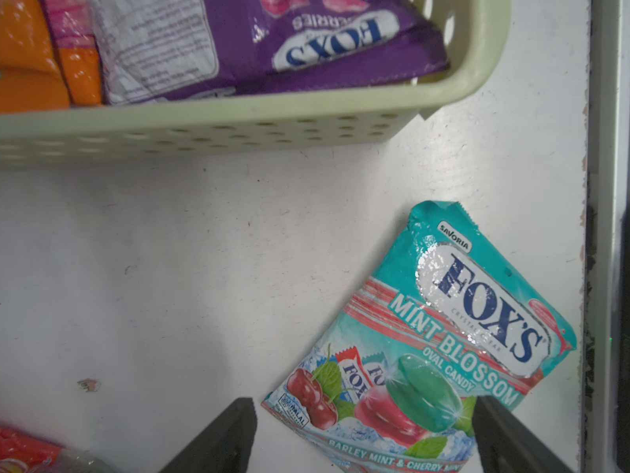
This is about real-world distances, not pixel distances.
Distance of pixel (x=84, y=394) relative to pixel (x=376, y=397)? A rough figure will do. 19 centimetres
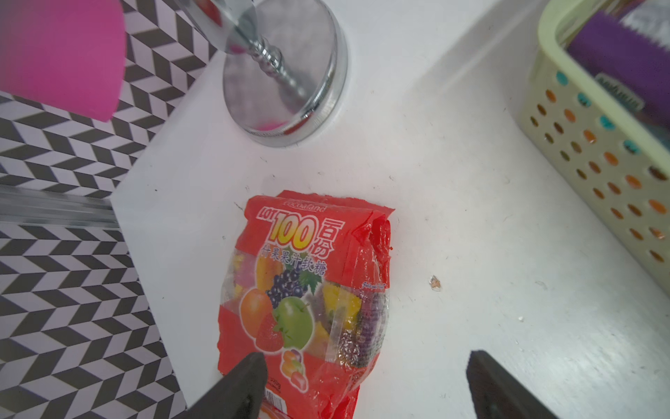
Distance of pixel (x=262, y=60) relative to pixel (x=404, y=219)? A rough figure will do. 21 centimetres
